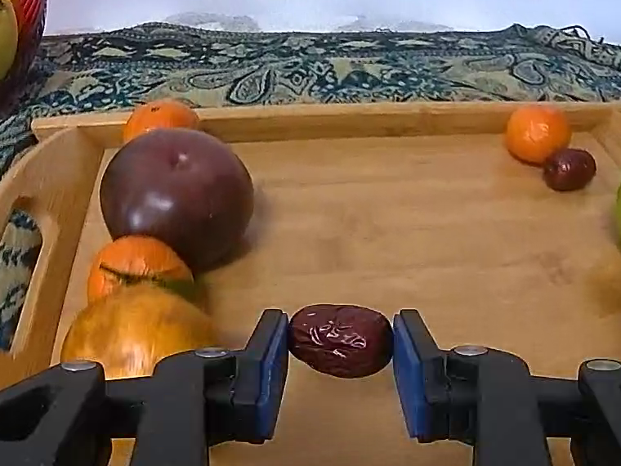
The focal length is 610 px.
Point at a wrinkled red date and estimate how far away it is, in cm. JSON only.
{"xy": [341, 351], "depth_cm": 14.0}
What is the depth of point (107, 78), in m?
0.417
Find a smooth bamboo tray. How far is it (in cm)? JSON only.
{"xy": [429, 235], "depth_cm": 27.9}
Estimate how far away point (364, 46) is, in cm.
51.7
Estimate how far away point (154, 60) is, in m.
0.456
